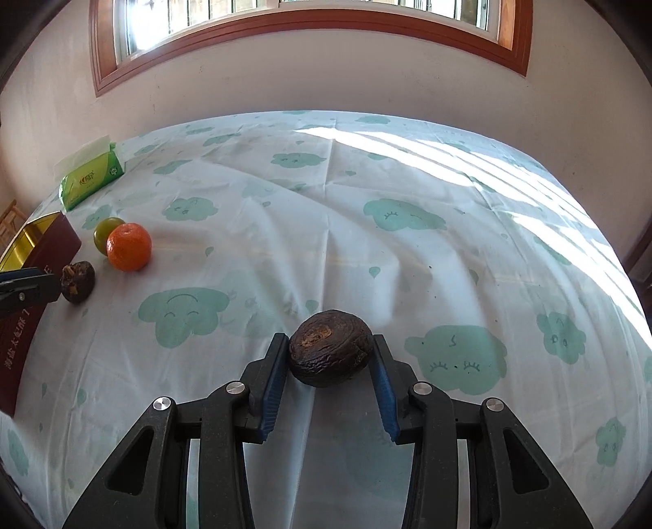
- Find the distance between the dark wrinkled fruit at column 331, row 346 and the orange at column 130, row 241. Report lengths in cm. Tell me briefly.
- approx 16.4 cm
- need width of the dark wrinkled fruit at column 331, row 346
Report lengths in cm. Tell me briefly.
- 3.8 cm
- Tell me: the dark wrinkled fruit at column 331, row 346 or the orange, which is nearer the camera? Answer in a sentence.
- The closer one is the dark wrinkled fruit.
